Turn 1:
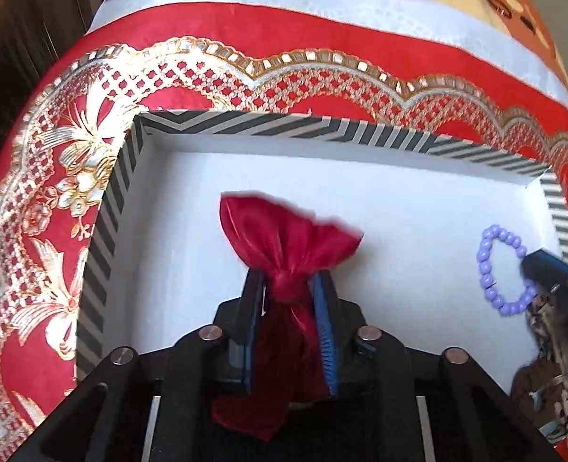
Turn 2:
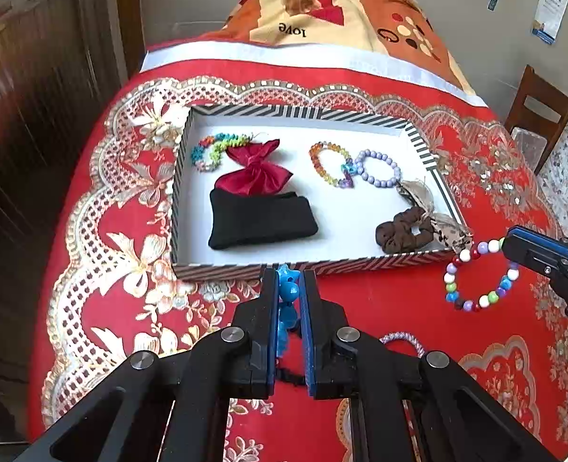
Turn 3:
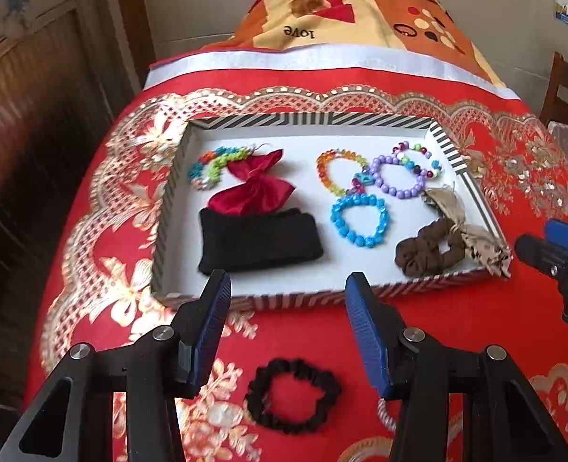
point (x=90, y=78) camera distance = 437 mm
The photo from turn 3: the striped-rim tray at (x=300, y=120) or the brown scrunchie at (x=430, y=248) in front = the brown scrunchie
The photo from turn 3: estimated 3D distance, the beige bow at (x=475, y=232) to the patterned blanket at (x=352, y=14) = 429 mm
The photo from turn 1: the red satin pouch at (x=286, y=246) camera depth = 127 mm
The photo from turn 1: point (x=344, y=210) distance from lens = 168 mm
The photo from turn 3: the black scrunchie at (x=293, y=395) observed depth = 196 mm
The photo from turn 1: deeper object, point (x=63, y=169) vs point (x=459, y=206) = point (x=459, y=206)
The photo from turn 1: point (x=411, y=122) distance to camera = 180 mm
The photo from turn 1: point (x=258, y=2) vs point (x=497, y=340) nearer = point (x=497, y=340)
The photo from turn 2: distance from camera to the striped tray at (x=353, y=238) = 313 mm
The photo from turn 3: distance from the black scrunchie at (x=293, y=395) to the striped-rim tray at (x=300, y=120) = 296 mm
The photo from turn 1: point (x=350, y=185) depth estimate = 174 mm
